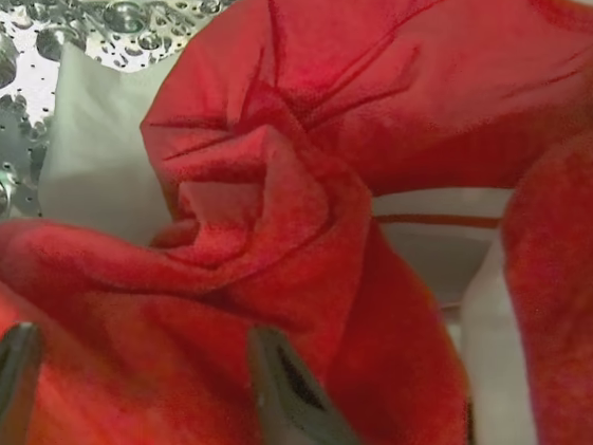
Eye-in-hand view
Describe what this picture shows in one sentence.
Two gripper fingers point toward a bunched-up red cloth lying over white material, with a shiny metal surface full of small holes in the top left corner.
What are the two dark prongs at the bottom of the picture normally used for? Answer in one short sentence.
They are used to grasp and hold things.
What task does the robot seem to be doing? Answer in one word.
Laundry
Quick check: how far is point (144, 8) from the crumpled red clothes @ (346, 52)? Answer in inches.
Around 5.9 inches
